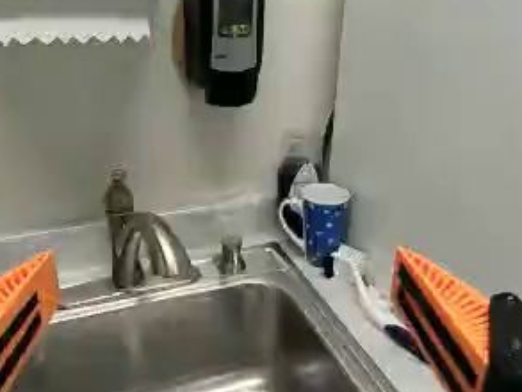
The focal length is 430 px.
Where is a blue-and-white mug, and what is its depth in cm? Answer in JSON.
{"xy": [321, 204], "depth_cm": 75.6}
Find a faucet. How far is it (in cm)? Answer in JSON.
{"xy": [171, 262], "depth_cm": 52.8}
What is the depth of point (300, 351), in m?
0.708
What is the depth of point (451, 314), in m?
0.135
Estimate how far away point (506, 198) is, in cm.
48.5
